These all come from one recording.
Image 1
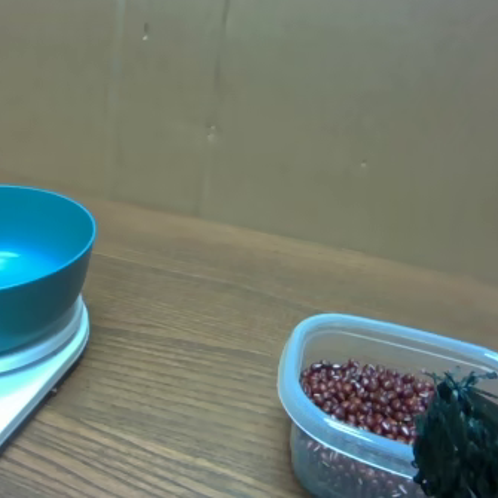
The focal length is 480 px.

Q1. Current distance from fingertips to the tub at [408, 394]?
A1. That's about 26.0 centimeters.

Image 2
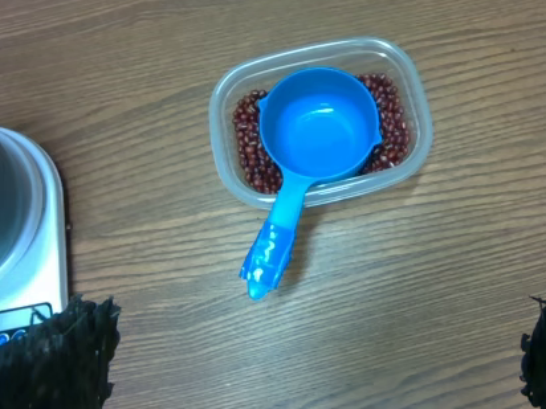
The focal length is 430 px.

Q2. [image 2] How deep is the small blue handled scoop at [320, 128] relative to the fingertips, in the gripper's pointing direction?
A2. 27.3 centimeters ahead.

